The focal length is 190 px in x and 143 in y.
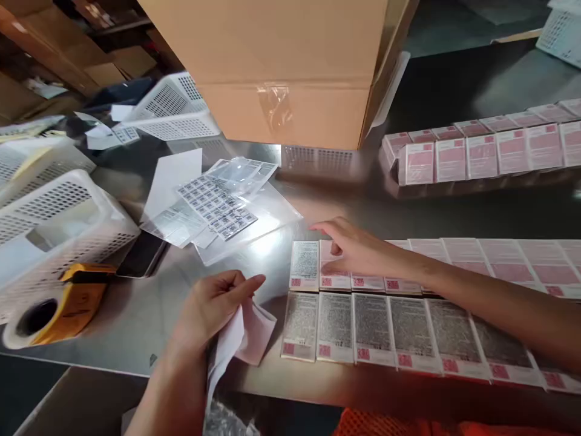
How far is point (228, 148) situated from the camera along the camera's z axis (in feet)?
2.25

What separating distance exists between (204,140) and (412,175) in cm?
68.6

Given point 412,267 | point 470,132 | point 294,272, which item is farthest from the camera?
point 470,132

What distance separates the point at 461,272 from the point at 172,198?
61.4 cm

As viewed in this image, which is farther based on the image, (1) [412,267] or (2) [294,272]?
(2) [294,272]

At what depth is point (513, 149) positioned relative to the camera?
1.057ft

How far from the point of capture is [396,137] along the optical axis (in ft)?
1.36

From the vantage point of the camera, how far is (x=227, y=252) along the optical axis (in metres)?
0.41

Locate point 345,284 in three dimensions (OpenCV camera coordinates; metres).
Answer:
(0.082, 0.132, 0.286)

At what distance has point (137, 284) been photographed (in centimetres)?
49.4

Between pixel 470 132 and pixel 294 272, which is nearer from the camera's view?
pixel 294 272

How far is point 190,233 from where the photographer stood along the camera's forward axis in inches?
17.53

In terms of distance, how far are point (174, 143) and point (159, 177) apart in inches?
9.48

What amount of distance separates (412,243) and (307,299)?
19.9 centimetres

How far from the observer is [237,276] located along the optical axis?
0.830 feet

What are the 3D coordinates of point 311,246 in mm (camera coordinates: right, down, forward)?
(36, 64, 327)

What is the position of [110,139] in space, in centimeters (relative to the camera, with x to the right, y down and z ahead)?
(-70.7, -40.7, 76.2)

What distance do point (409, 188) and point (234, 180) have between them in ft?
1.39

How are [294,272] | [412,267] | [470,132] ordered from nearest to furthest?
[412,267] → [294,272] → [470,132]

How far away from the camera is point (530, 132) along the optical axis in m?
0.31

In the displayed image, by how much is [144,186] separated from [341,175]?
762 millimetres

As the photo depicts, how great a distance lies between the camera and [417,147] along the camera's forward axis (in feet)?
1.12
